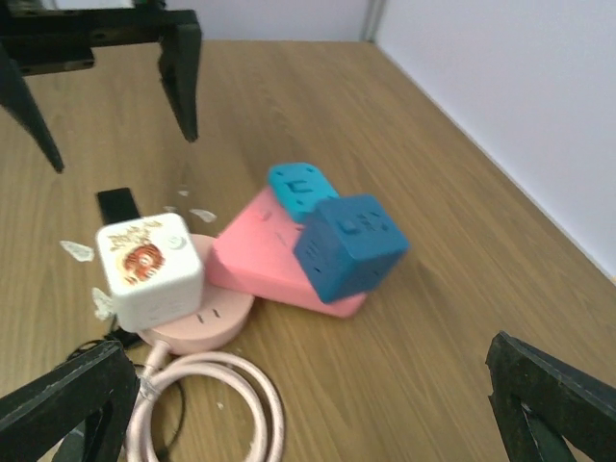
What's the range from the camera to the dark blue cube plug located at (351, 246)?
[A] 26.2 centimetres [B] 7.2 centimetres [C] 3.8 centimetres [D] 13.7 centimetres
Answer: A
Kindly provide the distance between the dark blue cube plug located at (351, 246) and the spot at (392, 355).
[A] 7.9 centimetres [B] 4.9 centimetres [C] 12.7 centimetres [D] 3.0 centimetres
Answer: C
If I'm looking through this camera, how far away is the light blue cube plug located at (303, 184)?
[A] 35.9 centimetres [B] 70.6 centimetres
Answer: A
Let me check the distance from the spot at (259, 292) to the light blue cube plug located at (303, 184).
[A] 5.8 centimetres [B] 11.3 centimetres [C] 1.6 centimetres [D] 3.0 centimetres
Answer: B
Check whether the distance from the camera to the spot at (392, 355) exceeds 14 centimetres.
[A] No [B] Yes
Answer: B
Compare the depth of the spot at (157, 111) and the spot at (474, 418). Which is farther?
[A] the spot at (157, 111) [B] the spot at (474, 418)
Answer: A
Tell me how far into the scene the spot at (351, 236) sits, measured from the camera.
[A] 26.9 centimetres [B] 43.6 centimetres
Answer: A
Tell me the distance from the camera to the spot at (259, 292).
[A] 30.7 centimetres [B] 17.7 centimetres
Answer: A
